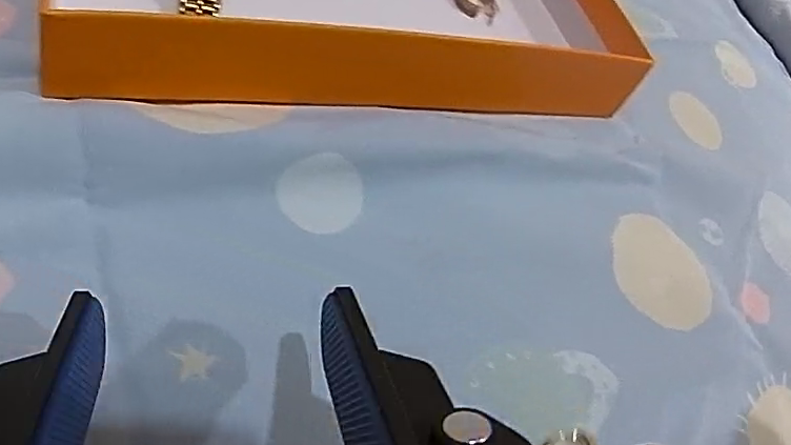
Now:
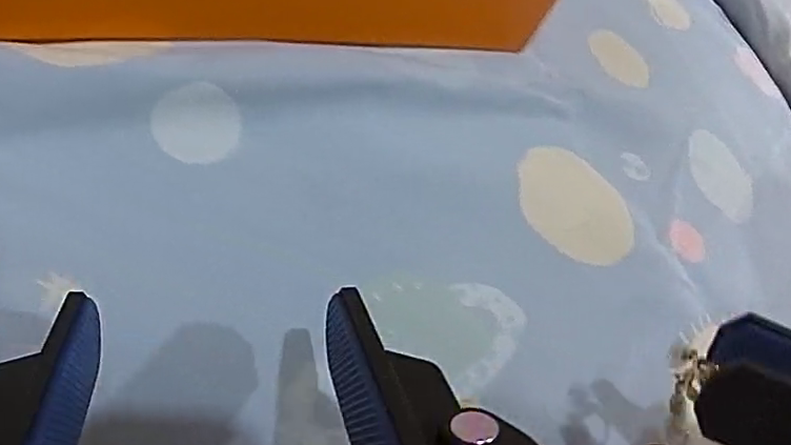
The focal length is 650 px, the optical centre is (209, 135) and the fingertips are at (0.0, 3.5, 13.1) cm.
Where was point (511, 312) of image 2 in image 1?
[606, 379]
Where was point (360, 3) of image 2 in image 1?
[470, 72]
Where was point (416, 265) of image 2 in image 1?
[522, 334]
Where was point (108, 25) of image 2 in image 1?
[229, 88]
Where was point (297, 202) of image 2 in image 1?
[415, 273]
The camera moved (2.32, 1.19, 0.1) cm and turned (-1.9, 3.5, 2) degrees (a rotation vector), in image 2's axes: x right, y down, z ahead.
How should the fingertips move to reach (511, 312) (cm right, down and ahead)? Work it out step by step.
Match in image 1: (606, 379)
Lens distortion: too large to triangulate
Depth ≈ 15.6 cm
Right of the camera ≈ 8.1 cm
Down from the camera ≈ 4.7 cm
From the fingertips = (right, down, depth) - fingertips = (8.1, 4.7, 15.6) - (0.0, 3.5, 13.1) = (8.1, 1.2, 2.5) cm
Is that point where the fingertips would close? no
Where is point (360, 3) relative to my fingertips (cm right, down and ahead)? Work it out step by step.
Match in image 1: (470, 72)
Lens distortion: too large to triangulate
Depth ≈ 18.8 cm
Right of the camera ≈ 4.5 cm
Down from the camera ≈ -4.0 cm
From the fingertips = (right, down, depth) - fingertips = (4.5, -4.0, 18.8) - (0.0, 3.5, 13.1) = (4.5, -7.5, 5.7) cm
Is that point where the fingertips would close? no
